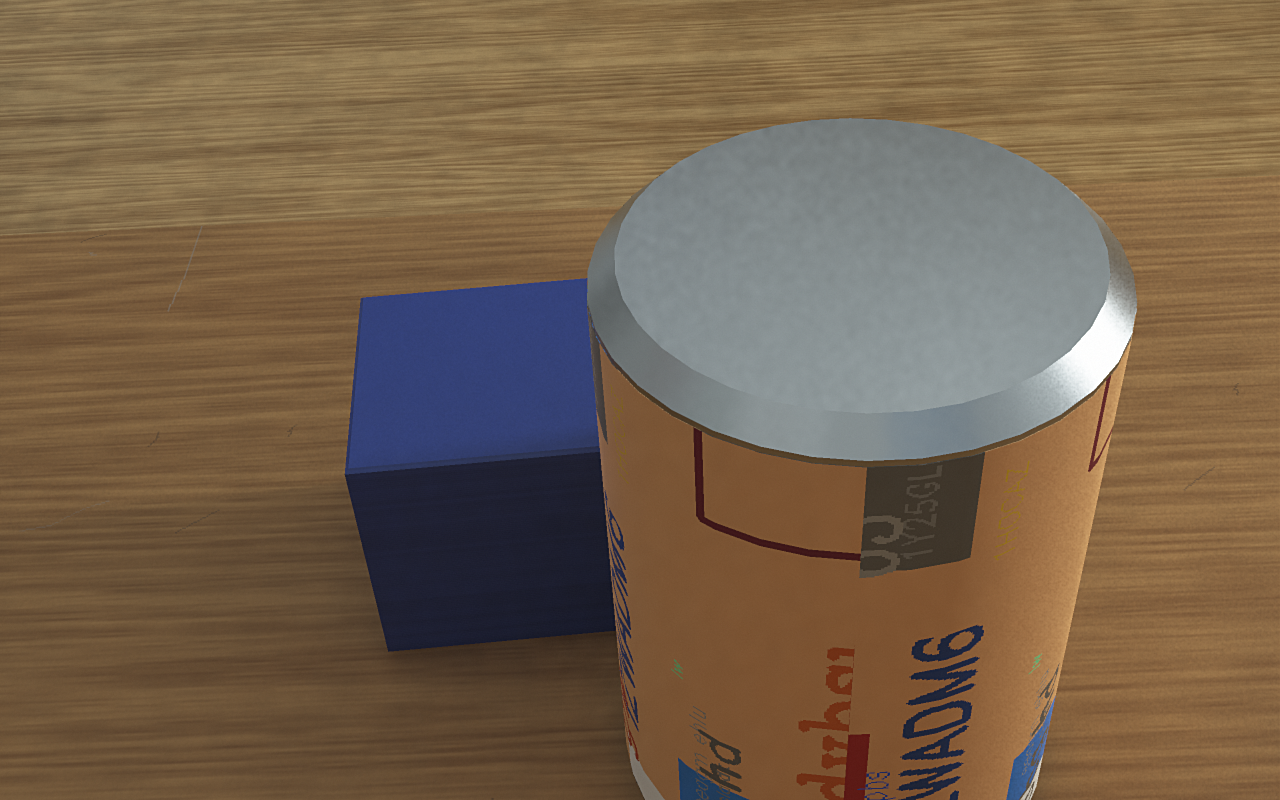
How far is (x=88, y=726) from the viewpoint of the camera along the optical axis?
0.29 m

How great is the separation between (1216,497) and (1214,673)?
4.7 centimetres

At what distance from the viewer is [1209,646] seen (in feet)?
0.96

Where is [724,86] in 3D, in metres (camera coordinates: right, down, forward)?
(0.097, -0.359, 1.767)

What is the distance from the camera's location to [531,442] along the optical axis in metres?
0.27

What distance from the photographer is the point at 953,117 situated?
1.70m

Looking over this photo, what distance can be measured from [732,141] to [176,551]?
0.531 feet

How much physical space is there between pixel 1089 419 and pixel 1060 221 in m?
0.03

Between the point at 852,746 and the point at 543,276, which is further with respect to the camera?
the point at 543,276

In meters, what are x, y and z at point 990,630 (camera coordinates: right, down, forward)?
(0.048, 0.031, 0.210)

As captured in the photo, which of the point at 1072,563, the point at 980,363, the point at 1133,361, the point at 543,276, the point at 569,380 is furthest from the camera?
the point at 543,276

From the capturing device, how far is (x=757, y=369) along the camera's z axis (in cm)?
19.1

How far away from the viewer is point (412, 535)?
0.918ft

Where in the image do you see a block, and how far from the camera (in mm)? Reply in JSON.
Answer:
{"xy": [479, 465], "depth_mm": 269}

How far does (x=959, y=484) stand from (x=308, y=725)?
152mm

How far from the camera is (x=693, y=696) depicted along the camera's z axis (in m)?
0.23

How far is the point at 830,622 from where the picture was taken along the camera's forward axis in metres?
0.20

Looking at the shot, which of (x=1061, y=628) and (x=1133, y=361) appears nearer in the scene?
(x=1061, y=628)
